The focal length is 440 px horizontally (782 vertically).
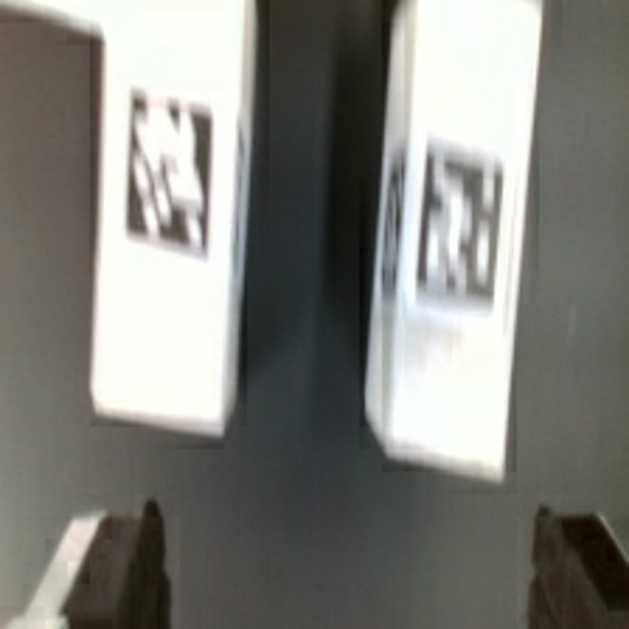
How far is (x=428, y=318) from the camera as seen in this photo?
0.361ft

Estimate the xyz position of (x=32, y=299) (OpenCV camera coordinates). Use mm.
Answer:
(-85, -2, 131)

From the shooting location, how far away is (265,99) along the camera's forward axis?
13.4 centimetres

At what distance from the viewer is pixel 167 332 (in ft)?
0.345

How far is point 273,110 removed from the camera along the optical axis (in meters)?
0.134

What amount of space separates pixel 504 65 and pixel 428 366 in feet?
0.148

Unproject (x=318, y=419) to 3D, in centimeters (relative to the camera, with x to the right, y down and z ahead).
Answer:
(0.0, 1.9, 13.9)

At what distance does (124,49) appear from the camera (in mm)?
102

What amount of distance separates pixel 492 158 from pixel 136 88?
8.5 cm

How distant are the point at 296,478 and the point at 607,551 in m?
0.086

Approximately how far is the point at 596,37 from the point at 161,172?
134mm

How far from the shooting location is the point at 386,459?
5.56 inches

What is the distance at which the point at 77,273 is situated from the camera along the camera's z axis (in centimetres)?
13.2

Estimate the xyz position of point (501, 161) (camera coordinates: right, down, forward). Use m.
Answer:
(0.045, -0.021, 0.109)

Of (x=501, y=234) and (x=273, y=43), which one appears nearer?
(x=501, y=234)

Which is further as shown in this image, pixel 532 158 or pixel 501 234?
pixel 532 158

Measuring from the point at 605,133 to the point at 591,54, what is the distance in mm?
15

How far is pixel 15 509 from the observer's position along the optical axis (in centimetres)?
13.3

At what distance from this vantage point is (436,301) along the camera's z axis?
110 millimetres

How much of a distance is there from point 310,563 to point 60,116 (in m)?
0.106

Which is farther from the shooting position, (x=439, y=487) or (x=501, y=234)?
(x=439, y=487)
